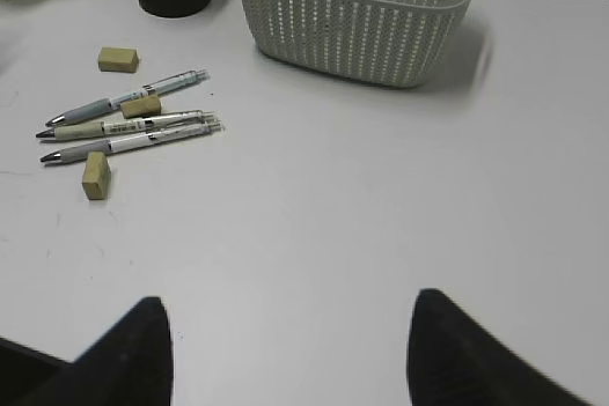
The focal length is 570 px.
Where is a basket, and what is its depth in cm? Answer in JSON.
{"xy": [378, 22], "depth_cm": 46.1}
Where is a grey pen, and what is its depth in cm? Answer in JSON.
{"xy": [102, 106], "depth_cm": 48.8}
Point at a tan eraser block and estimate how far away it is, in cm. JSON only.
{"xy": [96, 176], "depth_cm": 42.0}
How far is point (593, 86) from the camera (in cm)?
52.3
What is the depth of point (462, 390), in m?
0.092
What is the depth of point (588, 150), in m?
0.471
